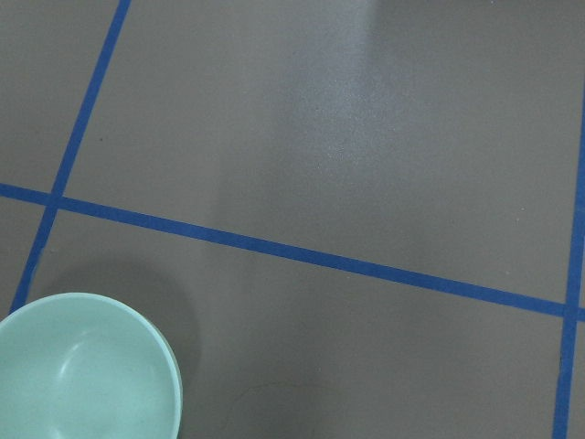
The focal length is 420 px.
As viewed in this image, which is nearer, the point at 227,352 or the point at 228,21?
the point at 227,352

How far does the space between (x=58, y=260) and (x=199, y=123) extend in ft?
0.50

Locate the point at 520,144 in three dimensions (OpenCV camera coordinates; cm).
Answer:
(18.2, -5.9, 33.6)

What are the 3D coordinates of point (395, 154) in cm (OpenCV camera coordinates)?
(8.2, -5.1, 33.6)

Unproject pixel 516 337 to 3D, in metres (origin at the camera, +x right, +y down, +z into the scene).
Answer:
(0.165, 0.088, 0.310)

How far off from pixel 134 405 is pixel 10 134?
23.6 centimetres

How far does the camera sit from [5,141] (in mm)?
341

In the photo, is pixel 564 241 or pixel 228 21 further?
pixel 228 21

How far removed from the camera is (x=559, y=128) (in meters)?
0.34

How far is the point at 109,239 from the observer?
12.77 inches

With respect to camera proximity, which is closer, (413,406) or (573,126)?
(413,406)

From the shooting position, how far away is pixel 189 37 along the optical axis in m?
0.36

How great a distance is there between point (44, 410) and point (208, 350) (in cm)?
11.6

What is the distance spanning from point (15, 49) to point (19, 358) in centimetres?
25.6

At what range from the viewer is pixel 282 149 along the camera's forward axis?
33.7 cm

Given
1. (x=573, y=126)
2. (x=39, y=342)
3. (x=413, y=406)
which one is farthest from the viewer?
(x=573, y=126)

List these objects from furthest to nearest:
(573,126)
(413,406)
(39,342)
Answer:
1. (573,126)
2. (413,406)
3. (39,342)

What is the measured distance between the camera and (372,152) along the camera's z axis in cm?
33.6

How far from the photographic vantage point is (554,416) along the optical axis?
0.982 ft

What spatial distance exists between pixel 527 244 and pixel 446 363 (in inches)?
4.33

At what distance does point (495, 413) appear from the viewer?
300 millimetres

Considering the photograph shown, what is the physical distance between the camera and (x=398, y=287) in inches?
12.50

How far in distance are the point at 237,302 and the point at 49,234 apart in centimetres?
15.5
